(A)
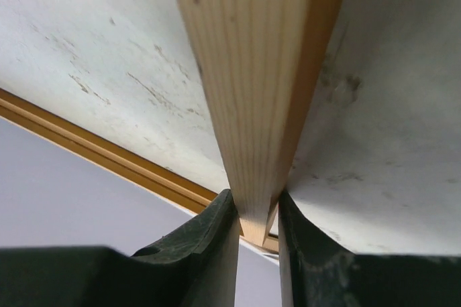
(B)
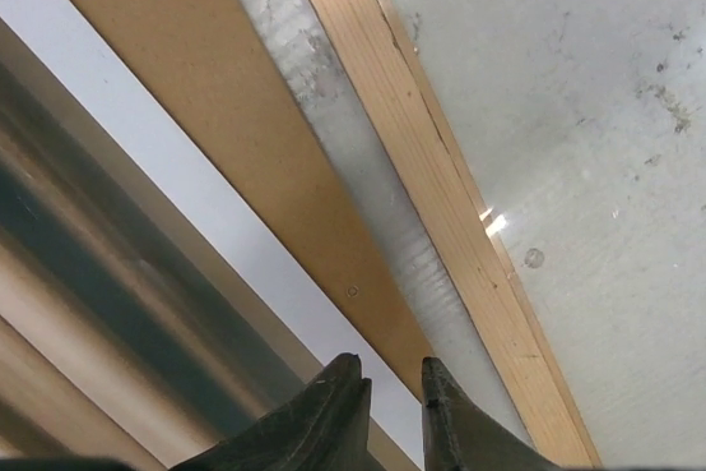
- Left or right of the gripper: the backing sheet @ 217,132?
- left
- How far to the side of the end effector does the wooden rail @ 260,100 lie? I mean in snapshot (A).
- 0.004 metres right
